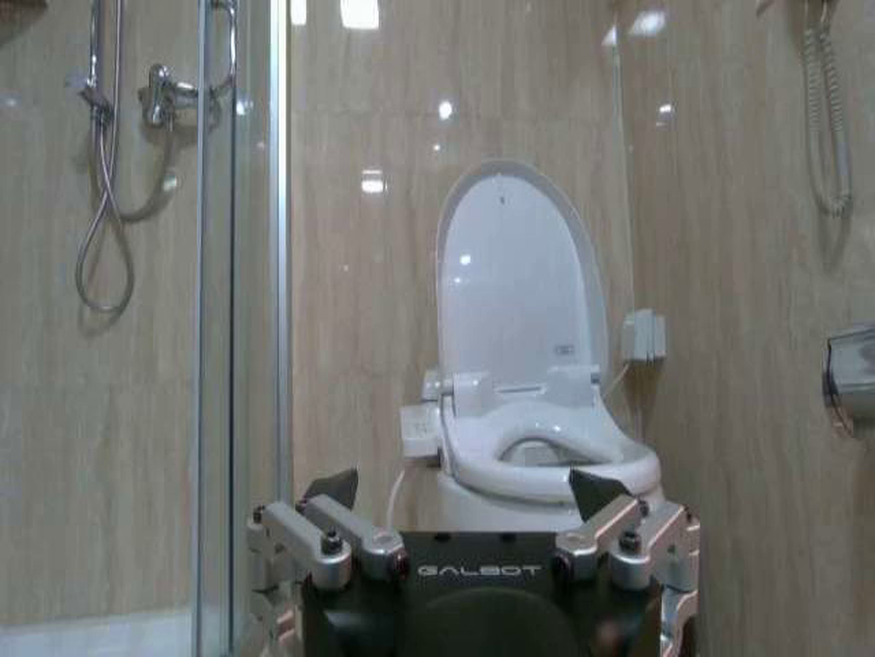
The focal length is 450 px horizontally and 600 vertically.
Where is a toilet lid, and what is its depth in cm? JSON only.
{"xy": [521, 300], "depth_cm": 107.3}
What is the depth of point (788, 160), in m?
0.86
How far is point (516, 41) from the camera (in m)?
1.44
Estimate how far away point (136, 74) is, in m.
1.26
